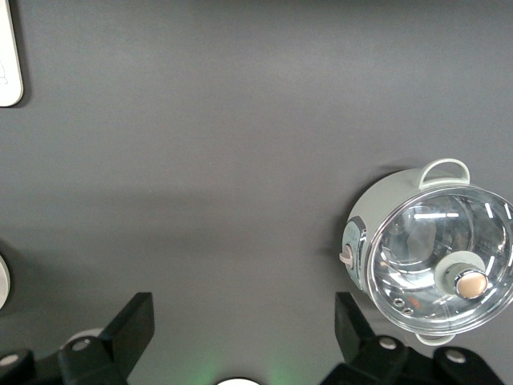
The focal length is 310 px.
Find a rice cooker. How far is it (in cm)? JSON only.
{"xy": [428, 236], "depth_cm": 54.3}
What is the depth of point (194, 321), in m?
0.637
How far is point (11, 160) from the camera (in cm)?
55.6
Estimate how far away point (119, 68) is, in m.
0.514
